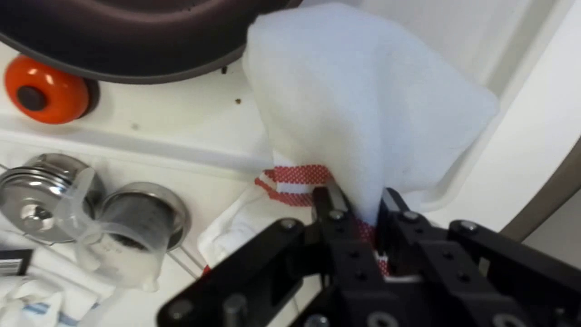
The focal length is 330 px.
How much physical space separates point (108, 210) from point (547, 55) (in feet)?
1.417

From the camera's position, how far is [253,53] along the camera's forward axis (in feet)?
0.473

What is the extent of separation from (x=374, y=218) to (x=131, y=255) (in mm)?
265

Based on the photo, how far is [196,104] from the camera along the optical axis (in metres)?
0.321

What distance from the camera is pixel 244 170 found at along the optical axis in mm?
337

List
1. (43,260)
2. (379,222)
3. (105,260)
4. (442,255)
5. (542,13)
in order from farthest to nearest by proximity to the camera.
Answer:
(43,260)
(105,260)
(542,13)
(379,222)
(442,255)

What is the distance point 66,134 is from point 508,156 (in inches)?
17.74

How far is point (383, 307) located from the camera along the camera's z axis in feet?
0.249

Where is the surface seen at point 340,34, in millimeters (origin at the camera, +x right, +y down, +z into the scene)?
(21, -55, 140)

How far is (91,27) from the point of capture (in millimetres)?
274

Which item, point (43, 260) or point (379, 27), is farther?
point (43, 260)

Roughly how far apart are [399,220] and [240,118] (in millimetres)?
230

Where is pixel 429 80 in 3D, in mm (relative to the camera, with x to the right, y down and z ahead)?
(61, -37, 147)

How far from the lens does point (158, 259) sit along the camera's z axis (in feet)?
1.086

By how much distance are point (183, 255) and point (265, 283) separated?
0.347 meters

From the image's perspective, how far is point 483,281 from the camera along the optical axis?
8.9 cm

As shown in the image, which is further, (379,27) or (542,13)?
(542,13)

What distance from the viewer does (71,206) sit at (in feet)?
1.058

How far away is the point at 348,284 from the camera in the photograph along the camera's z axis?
0.087m

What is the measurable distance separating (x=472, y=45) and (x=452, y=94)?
6.01 inches

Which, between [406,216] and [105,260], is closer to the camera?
[406,216]

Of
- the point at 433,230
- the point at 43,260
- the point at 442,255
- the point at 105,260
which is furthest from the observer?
the point at 43,260

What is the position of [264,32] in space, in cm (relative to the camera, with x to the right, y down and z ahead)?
(-1.1, -5.6, 14.1)
